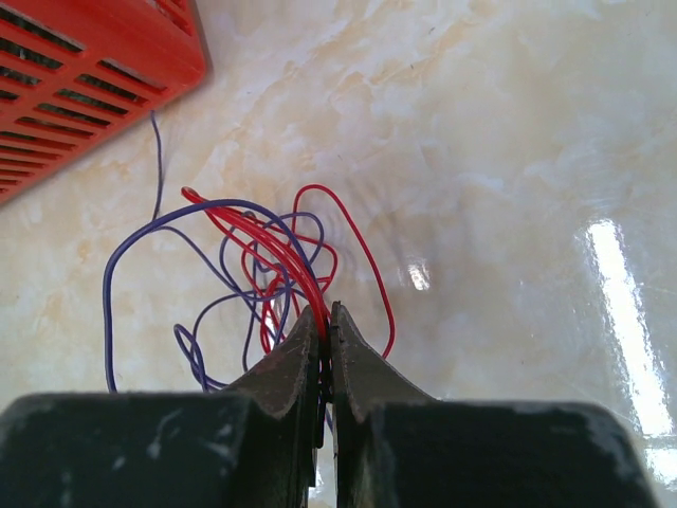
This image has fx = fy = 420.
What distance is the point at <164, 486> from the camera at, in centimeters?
Its depth is about 2.9 centimeters.

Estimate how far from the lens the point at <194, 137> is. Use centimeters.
Close to 23.3 centimeters.

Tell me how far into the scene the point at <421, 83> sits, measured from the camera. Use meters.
It's roughly 0.186 meters from the lens.

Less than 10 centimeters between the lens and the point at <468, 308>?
No.

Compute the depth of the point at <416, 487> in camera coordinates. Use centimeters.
3.0 centimeters.

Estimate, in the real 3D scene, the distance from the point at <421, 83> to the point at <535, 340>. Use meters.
I'd say 0.122 meters.

